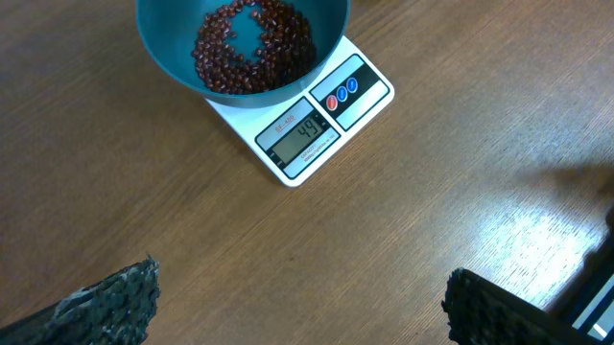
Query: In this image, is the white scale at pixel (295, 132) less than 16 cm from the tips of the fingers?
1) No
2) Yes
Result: 1) No
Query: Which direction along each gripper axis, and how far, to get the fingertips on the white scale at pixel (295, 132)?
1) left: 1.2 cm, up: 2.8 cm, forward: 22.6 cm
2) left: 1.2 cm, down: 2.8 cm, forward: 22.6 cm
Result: 2) left: 1.2 cm, down: 2.8 cm, forward: 22.6 cm
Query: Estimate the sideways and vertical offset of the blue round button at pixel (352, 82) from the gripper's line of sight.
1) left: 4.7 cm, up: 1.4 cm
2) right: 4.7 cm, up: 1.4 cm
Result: 2) right: 4.7 cm, up: 1.4 cm
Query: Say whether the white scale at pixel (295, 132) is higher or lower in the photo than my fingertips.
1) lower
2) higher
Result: 2) higher
